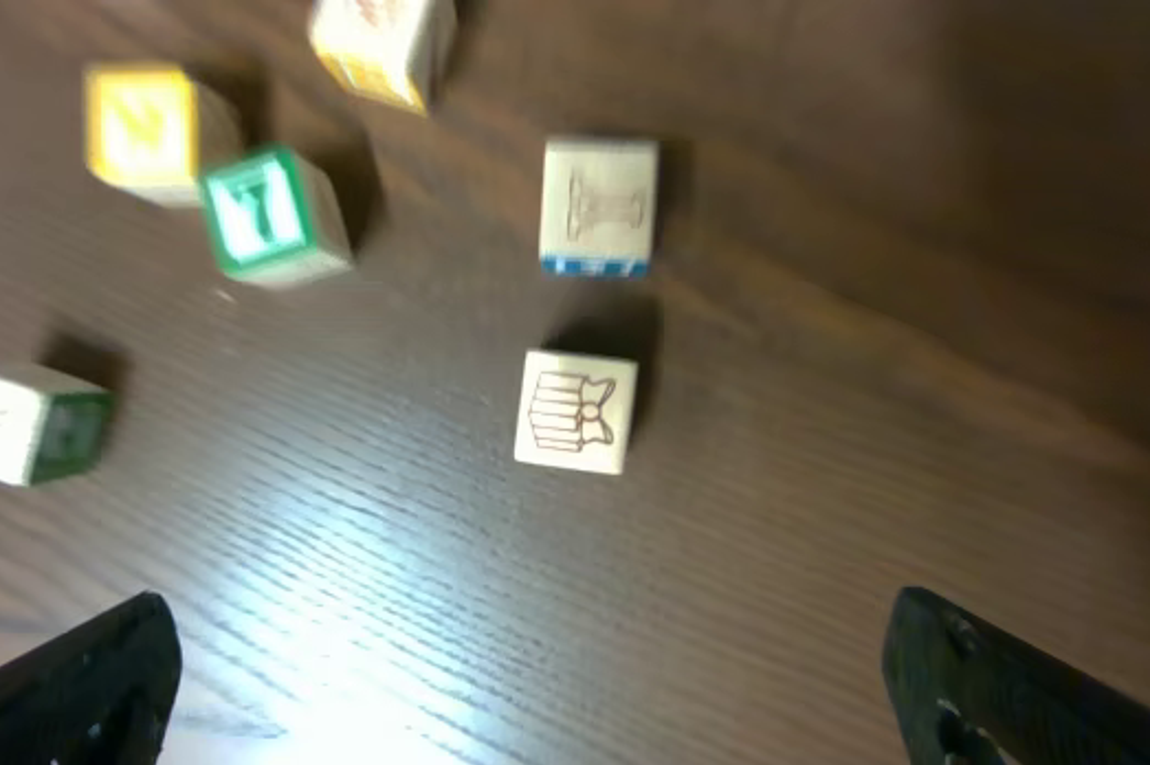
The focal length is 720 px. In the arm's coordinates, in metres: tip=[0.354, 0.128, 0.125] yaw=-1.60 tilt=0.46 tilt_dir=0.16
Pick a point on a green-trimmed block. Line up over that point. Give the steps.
Green-trimmed block: at (267, 196)
Spot straight below the gripper: (556, 511)
Gap right in the image ≈ -0.080 m
Gap up in the image ≈ 0.091 m
Image right, in the arm's axes = (cos(yaw), sin(yaw)) = (cos(-1.60), sin(-1.60)) = (-0.029, -1.000)
Image up, in the arm's axes = (-sin(yaw), cos(yaw)) = (1.000, -0.029)
Move = gap right * image right + gap up * image up = -0.080 * (-0.029, -1.000) + 0.091 * (1.000, -0.029) = (0.093, 0.077) m
Target = tip + move = (0.354, 0.128) + (0.093, 0.077) = (0.447, 0.205) m
Length of the move = sqrt(0.093^2 + 0.077^2) = 0.121 m
Lined up before moving (within 0.02 m)? 0.121 >= 0.02, so no
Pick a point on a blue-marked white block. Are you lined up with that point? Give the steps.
Blue-marked white block: at (599, 172)
Spot straight below the gripper: (556, 511)
Gap right in the image ≈ 0.012 m
Gap up in the image ≈ 0.094 m
Image right, in the arm's axes = (cos(yaw), sin(yaw)) = (cos(-1.60), sin(-1.60)) = (-0.029, -1.000)
Image up, in the arm's axes = (-sin(yaw), cos(yaw)) = (1.000, -0.029)
Move = gap right * image right + gap up * image up = 0.012 * (-0.029, -1.000) + 0.094 * (1.000, -0.029) = (0.094, -0.015) m
Target = tip + move = (0.354, 0.128) + (0.094, -0.015) = (0.448, 0.113) m
Length of the move = sqrt(0.094^2 + (-0.015)^2) = 0.095 m
Lined up (within 0.02 m)? 0.095 >= 0.02, so no
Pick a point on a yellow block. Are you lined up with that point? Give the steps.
Yellow block: at (144, 124)
Spot straight below the gripper: (556, 511)
Gap right in the image ≈ -0.116 m
Gap up in the image ≈ 0.112 m
Image right, in the arm's axes = (cos(yaw), sin(yaw)) = (cos(-1.60), sin(-1.60)) = (-0.029, -1.000)
Image up, in the arm's axes = (-sin(yaw), cos(yaw)) = (1.000, -0.029)
Move = gap right * image right + gap up * image up = -0.116 * (-0.029, -1.000) + 0.112 * (1.000, -0.029) = (0.115, 0.113) m
Target = tip + move = (0.354, 0.128) + (0.115, 0.113) = (0.469, 0.241) m
Length of the move = sqrt(0.115^2 + 0.113^2) = 0.161 m
Lined up (within 0.02 m)? 0.161 >= 0.02, so no
